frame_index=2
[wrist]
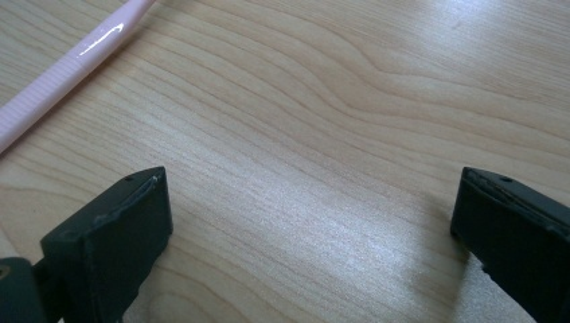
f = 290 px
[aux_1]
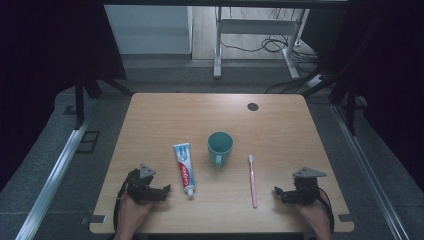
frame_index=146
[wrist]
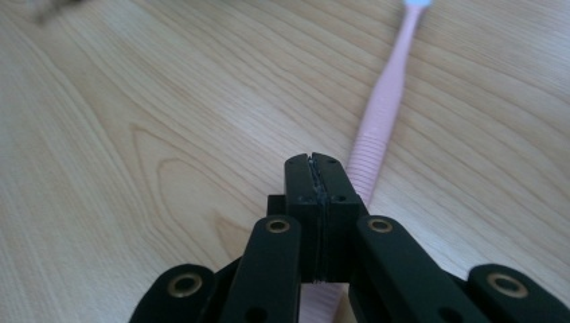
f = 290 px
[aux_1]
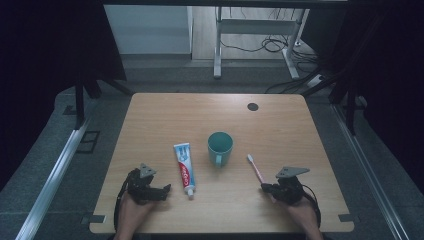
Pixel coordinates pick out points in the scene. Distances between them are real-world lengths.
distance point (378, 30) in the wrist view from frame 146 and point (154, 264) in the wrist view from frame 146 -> ~0.156 m
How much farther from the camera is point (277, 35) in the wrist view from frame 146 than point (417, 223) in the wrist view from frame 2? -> 0.067 m
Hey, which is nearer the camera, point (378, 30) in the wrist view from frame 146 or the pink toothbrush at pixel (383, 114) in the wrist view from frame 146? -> The pink toothbrush at pixel (383, 114) in the wrist view from frame 146
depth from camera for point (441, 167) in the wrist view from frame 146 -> ~0.117 m
